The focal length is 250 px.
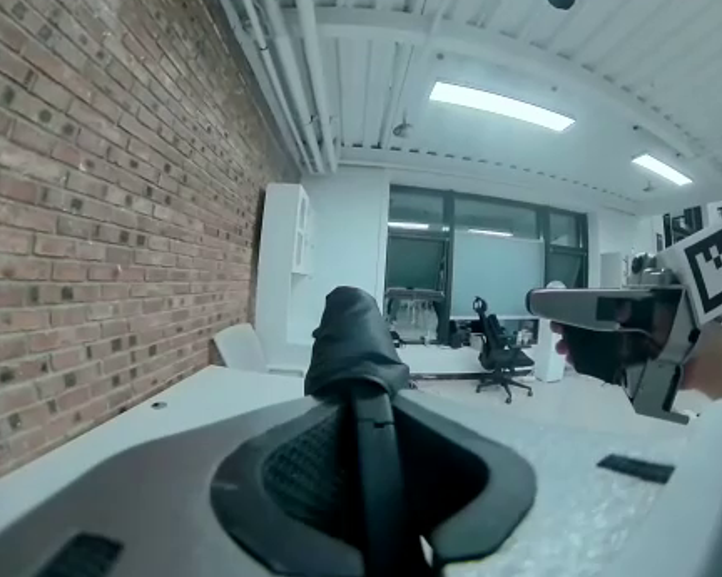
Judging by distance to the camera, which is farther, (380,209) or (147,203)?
(380,209)

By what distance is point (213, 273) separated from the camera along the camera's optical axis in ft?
4.157

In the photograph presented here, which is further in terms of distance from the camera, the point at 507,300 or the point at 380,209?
the point at 507,300

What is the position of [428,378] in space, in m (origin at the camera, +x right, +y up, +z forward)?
(0.880, -1.191, 3.180)

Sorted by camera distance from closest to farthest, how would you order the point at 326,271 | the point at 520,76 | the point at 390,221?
the point at 520,76 → the point at 326,271 → the point at 390,221

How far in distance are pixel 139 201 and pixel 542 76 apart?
2.411m

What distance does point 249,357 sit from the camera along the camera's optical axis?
5.026ft

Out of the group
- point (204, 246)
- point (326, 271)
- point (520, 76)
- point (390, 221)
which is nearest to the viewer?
point (204, 246)

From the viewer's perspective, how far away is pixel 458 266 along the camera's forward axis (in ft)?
11.487

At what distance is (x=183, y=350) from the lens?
1024 millimetres

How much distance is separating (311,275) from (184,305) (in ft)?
5.891

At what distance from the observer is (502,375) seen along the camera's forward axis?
2888 mm

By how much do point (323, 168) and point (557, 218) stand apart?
12.799 feet

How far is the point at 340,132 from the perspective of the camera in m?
2.703

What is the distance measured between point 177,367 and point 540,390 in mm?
3576

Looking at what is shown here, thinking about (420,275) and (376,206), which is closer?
(376,206)

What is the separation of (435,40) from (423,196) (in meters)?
2.401

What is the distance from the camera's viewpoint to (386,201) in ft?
10.225

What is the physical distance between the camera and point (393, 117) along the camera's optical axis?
2.267 metres

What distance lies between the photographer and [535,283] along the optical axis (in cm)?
357.2

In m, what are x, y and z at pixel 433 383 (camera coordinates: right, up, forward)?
(0.907, -1.207, 3.036)

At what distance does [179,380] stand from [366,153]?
3.103 metres

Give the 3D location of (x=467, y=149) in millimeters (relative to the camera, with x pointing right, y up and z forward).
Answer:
(1356, 1749, 2790)
